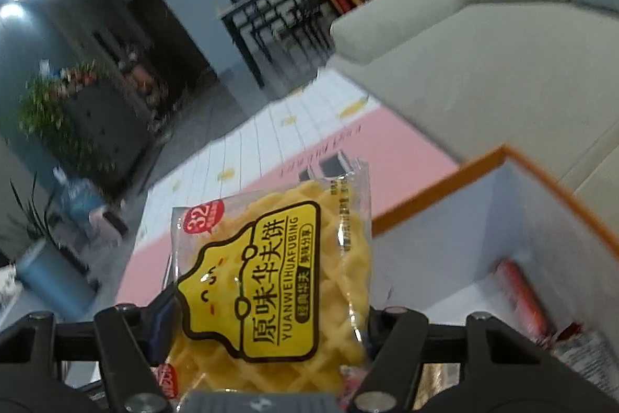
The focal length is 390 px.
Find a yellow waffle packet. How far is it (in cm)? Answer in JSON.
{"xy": [272, 270], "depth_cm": 10.6}
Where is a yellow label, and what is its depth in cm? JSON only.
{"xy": [248, 294], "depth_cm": 10.6}
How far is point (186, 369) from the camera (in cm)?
10.6
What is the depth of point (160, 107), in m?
4.96
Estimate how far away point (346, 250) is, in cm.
10.6
